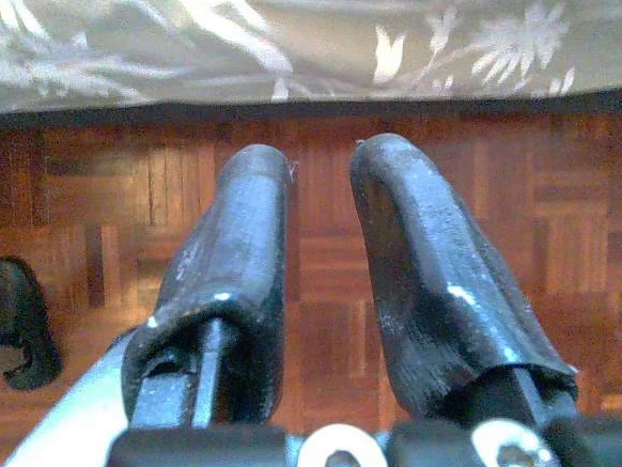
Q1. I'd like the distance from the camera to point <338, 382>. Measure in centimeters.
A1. Around 74.2 centimeters.

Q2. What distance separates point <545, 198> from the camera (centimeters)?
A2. 70.8 centimeters, roughly.

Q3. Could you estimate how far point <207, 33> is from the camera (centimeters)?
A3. Its depth is about 29.8 centimeters.

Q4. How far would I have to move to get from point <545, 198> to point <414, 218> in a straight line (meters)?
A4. About 0.752 meters, straight-line.

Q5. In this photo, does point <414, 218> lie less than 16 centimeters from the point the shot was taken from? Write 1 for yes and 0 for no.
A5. 1

